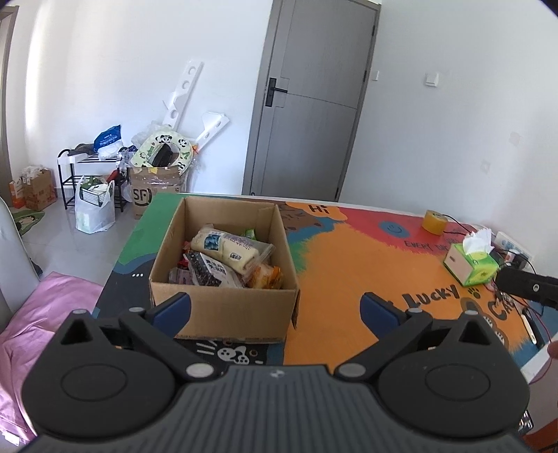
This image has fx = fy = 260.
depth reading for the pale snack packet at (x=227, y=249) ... 34.4 centimetres.
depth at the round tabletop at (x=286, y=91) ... No round tabletop in this image.
